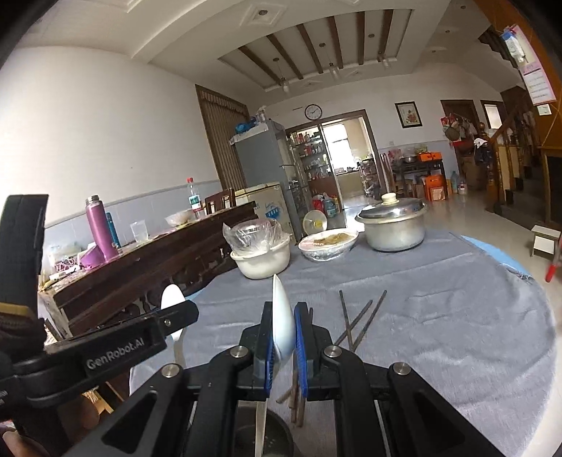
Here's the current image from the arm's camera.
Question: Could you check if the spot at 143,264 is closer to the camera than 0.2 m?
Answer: no

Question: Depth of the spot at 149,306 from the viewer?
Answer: 50.3 cm

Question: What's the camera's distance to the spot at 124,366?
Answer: 6.0 cm

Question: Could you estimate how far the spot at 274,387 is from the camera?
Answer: 23.8 cm

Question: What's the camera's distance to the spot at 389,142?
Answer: 408.6 cm

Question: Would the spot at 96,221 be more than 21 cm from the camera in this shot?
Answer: yes

